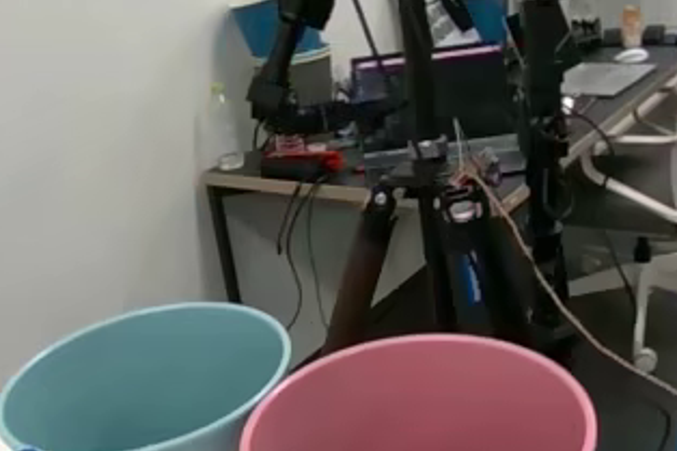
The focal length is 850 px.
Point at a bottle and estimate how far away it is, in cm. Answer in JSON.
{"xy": [223, 137], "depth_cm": 210.2}
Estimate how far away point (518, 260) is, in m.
0.961
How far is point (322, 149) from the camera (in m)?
1.929
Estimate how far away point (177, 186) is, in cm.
200.4
